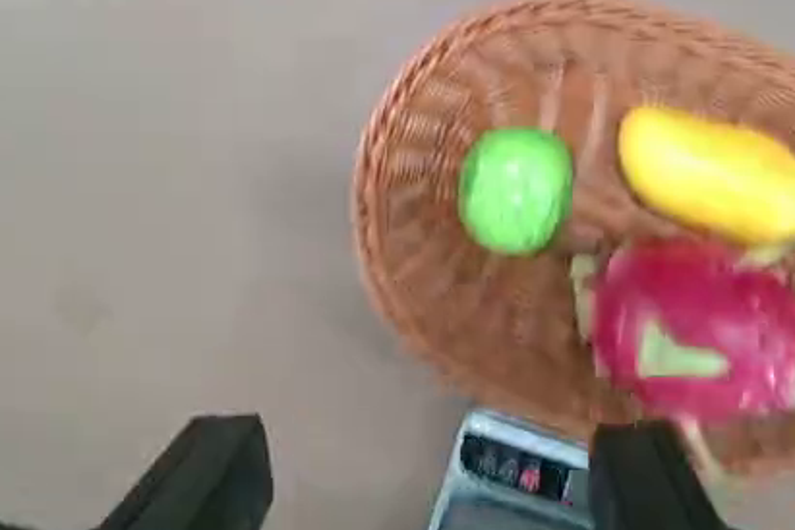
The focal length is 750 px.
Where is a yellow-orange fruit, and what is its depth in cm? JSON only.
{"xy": [716, 173], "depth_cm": 41.2}
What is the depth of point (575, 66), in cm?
46.2
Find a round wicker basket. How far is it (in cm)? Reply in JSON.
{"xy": [440, 308], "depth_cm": 46.2}
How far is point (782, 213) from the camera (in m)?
0.410
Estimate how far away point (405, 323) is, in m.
0.434
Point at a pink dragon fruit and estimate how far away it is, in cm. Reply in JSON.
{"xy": [712, 327], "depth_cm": 36.7}
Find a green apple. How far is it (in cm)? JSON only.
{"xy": [515, 188], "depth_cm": 41.2}
